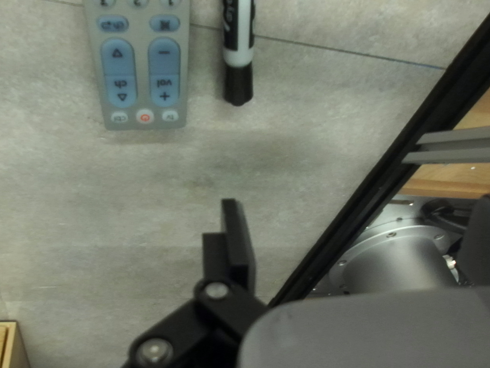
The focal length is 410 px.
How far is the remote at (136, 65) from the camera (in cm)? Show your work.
Real size: about 4.6 cm
Edges: (94, 65), (187, 65)
Size in pixels = 187 - 94 = 93 px
Depth = focal length * real size / size in pixels = 410 * 4.6 / 93 = 20.3 cm
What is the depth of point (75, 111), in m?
0.244
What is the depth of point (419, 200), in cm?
35.9
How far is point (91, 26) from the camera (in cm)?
18.3
